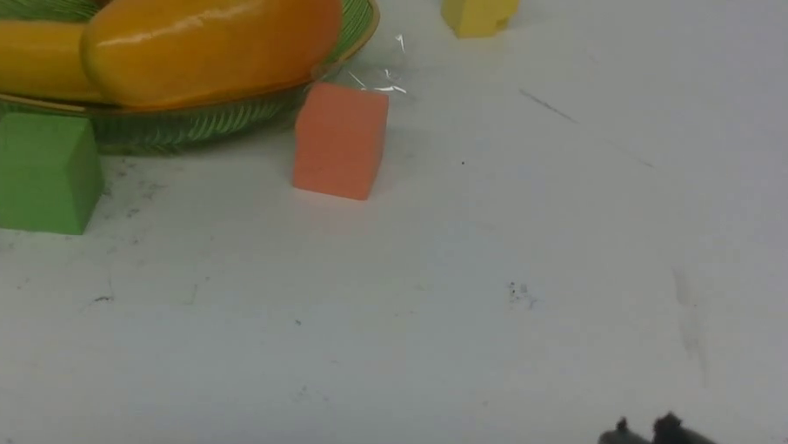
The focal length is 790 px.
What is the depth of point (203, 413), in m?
0.262
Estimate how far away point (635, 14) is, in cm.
51.4
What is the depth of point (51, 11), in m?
0.453
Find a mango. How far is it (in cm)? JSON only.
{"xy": [212, 37], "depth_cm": 32.0}
